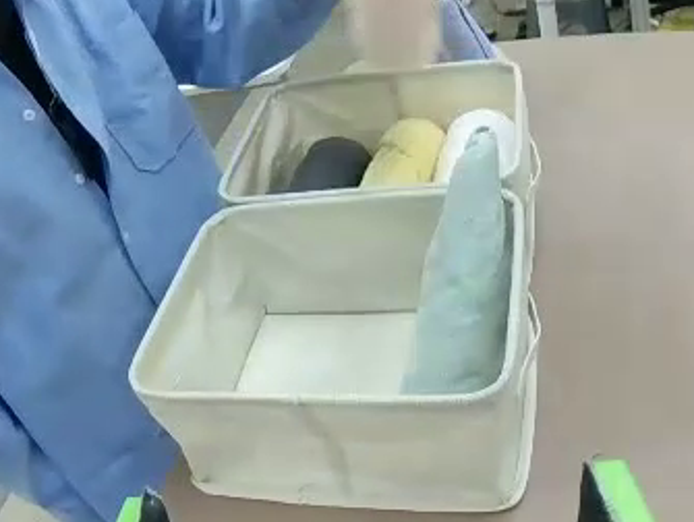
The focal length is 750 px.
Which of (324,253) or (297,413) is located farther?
(324,253)

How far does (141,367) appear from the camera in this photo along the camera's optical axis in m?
0.55

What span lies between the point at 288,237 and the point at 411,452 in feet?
0.83

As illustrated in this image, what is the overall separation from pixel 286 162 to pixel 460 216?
34.7 cm

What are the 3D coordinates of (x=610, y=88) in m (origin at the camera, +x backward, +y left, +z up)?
(-0.944, -0.352, 0.230)

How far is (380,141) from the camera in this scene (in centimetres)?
86.6

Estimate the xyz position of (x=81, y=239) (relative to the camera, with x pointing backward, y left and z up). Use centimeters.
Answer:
(-63.3, 23.3, 2.0)

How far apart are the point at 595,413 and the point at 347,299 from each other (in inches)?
10.24

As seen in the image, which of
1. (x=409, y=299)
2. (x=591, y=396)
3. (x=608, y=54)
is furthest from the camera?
(x=608, y=54)

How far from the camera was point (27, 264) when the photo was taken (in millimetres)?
598

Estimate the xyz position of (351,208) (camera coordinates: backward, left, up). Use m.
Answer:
(-0.646, -0.004, 0.046)

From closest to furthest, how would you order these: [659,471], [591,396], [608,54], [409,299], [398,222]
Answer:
[659,471] < [591,396] < [398,222] < [409,299] < [608,54]

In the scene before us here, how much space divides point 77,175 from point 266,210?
0.17 meters

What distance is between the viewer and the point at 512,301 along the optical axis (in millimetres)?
510

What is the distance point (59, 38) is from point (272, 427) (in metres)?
0.38

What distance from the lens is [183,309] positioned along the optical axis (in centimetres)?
61.9

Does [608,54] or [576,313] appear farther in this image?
[608,54]

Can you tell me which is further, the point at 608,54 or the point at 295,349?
the point at 608,54

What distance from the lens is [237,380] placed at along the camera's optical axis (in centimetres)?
68.8

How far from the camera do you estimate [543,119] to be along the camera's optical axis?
3.009 ft

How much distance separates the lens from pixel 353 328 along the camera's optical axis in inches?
28.09

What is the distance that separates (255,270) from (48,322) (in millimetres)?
202

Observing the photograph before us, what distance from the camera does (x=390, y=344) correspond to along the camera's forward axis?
68.8 cm
